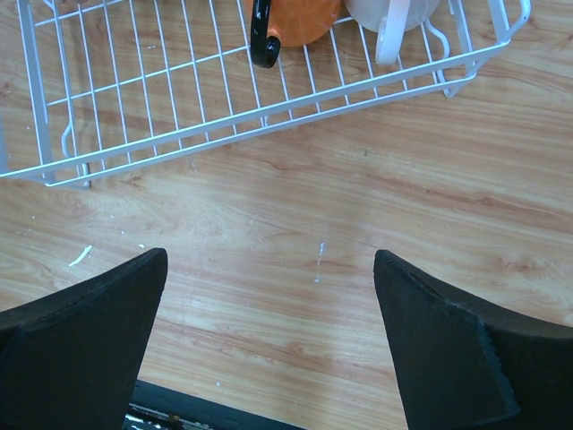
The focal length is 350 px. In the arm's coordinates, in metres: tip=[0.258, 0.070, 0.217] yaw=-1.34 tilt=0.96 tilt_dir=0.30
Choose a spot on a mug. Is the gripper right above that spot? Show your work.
Mug: pixel (390, 18)
Spot straight below the gripper: (298, 249)
Error right in the image ≈ 0.076 m
Error up in the image ≈ 0.172 m
Image right, in the arm's axes = (cos(yaw), sin(yaw)) = (cos(-1.34), sin(-1.34)) = (0.229, -0.973)
Image up, in the arm's axes = (-sin(yaw), cos(yaw)) = (0.973, 0.229)
Move = error right × image right + error up × image up = 0.076 × (0.229, -0.973) + 0.172 × (0.973, 0.229) = (0.185, -0.035) m
Goal = tip + move = (0.258, 0.070) + (0.185, -0.035) = (0.443, 0.035) m
Distance to move = √(0.185² + (-0.035)²) = 0.188 m
Lined up (within 0.02 m)? 0.188 ≥ 0.02, so no
